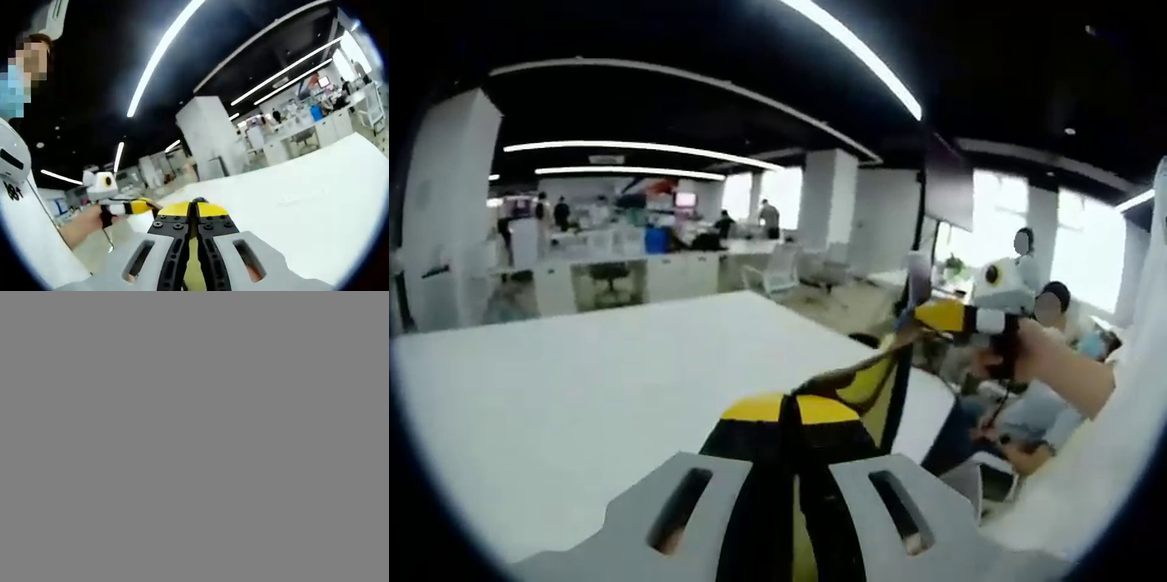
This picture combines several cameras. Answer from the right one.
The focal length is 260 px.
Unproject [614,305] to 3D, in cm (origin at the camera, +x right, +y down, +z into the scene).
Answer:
(-212.3, 25.6, 261.9)

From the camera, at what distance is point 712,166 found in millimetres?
6391

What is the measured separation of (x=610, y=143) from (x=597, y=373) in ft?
16.58

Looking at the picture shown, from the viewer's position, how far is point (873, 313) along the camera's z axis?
3.61 metres

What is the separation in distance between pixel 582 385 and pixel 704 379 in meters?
0.36

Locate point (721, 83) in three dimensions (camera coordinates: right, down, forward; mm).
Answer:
(-729, -2197, 2086)

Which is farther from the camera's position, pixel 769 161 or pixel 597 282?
pixel 769 161

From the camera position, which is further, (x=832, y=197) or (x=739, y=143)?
(x=739, y=143)

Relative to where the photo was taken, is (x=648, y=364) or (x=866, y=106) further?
(x=866, y=106)

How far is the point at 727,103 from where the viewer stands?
2888mm

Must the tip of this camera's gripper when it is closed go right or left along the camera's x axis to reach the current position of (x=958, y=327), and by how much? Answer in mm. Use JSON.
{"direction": "right", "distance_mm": 159}

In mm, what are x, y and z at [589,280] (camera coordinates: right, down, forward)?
(-2598, -59, 2616)

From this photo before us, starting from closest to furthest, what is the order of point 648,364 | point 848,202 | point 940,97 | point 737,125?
1. point 648,364
2. point 940,97
3. point 737,125
4. point 848,202

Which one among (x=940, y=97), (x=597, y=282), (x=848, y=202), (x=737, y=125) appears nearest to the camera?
(x=940, y=97)

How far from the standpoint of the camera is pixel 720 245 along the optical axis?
2983 mm

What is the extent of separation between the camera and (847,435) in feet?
0.23

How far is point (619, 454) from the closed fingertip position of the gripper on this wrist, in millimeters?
483

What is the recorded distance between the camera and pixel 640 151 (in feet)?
16.36

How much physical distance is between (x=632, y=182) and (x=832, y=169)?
5768 millimetres

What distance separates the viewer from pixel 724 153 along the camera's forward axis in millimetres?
5168

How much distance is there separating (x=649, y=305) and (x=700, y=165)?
6590 millimetres

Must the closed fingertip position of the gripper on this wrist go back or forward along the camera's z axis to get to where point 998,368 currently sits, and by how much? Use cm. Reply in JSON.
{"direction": "forward", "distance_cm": 9.2}

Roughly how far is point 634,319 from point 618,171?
7.51 metres

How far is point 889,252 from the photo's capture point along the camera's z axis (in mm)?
4893

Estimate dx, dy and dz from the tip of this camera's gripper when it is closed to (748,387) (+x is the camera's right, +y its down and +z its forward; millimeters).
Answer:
(-106, 224, 525)

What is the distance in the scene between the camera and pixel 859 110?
9.518 ft

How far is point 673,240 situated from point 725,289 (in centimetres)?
122.7
